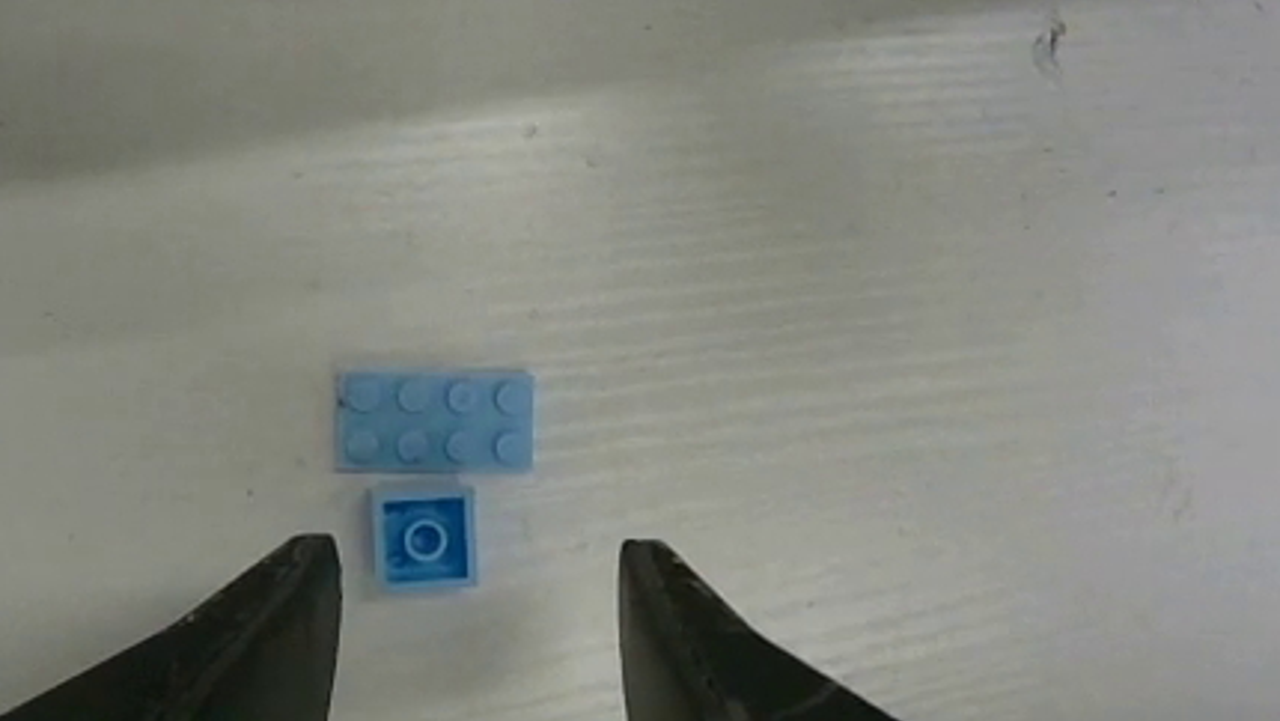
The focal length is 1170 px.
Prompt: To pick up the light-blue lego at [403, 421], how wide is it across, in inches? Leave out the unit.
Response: 0.6

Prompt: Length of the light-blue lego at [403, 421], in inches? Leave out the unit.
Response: 1.2

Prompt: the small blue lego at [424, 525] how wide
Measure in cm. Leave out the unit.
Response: 1.6

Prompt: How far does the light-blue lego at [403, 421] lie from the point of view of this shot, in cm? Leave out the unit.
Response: 18.8

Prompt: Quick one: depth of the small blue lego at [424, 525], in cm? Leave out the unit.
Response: 18.6

